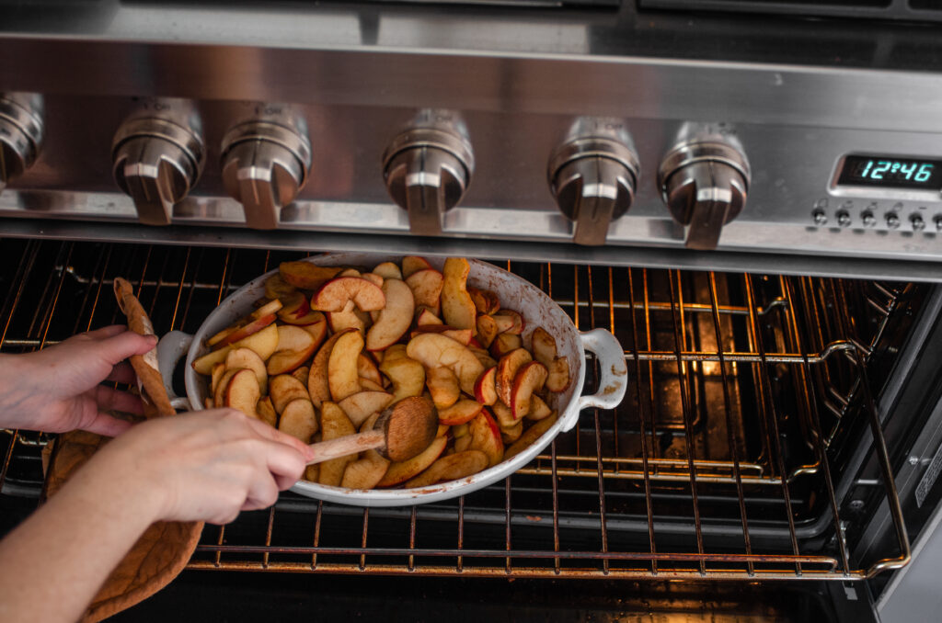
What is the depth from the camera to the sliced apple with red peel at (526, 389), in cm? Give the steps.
Edge pixels: (540, 363), (513, 417)
Actual size parallel to the image plane ≈ 7.9 cm
Apparent size = √((540 - 513)² + (417 - 363)²) = 60 px
Focal length ≈ 780 px
Distance = focal length × actual size / apparent size = 780 × 7.9 / 60 = 102.7 cm
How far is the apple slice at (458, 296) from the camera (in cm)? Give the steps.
Edge pixels: (454, 257), (461, 329)
Actual size parallel to the image plane ≈ 10.1 cm
Apparent size = √((461 - 454)² + (329 - 257)²) = 72 px
Distance = focal length × actual size / apparent size = 780 × 10.1 / 72 = 109.4 cm
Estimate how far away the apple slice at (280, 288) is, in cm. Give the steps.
Edge pixels: (264, 290), (296, 290)
Actual size parallel to the image plane ≈ 4.5 cm
Apparent size = 296 - 264 = 32 px
Distance = focal length × actual size / apparent size = 780 × 4.5 / 32 = 109.7 cm
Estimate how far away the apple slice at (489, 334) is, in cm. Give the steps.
Edge pixels: (484, 314), (487, 349)
Actual size parallel to the image plane ≈ 4.8 cm
Apparent size = √((487 - 484)² + (349 - 314)²) = 35 px
Distance = focal length × actual size / apparent size = 780 × 4.8 / 35 = 107.0 cm
